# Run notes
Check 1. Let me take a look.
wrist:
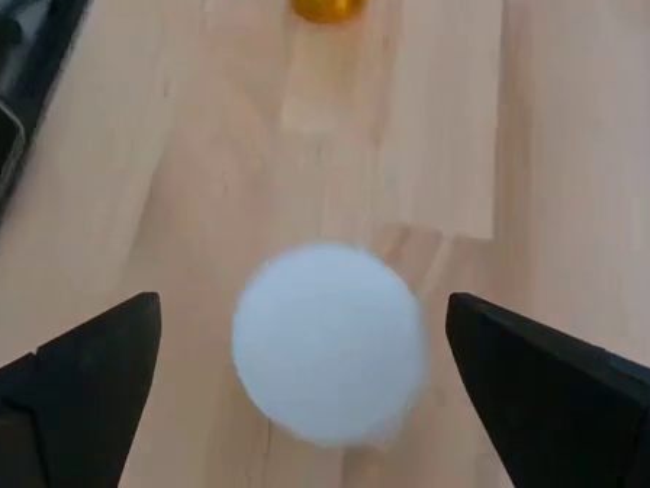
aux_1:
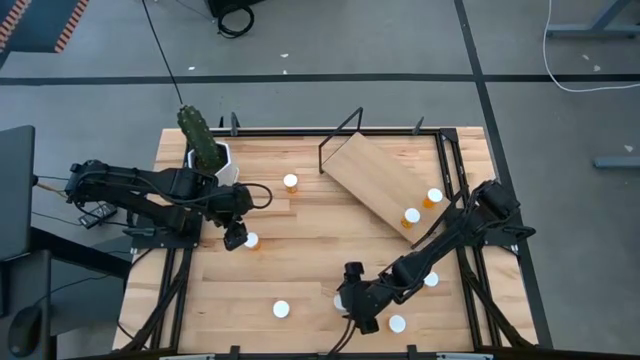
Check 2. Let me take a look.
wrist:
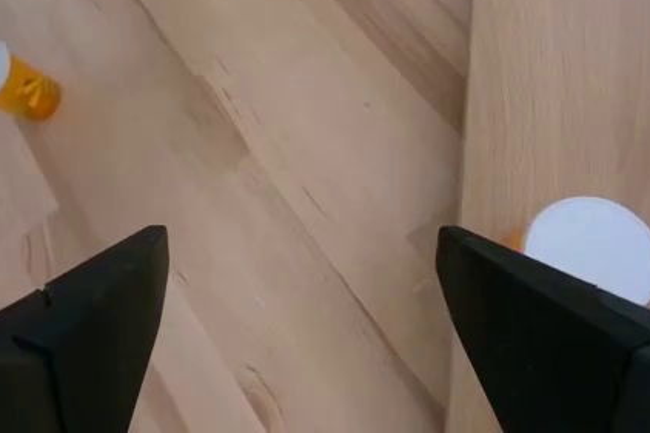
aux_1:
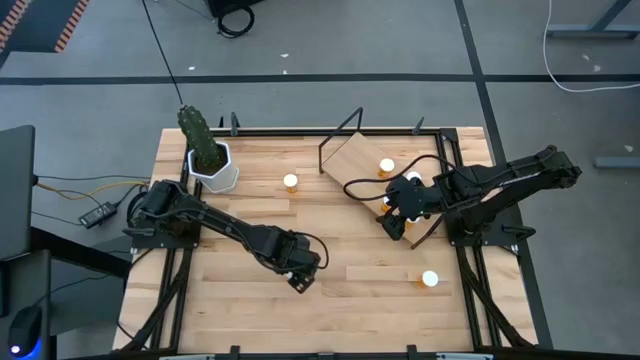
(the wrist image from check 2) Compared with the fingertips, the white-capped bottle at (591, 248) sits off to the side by 11.2 centimetres right.
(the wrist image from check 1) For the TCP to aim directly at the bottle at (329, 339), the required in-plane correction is 0.5 centimetres right and 0.5 centimetres down.
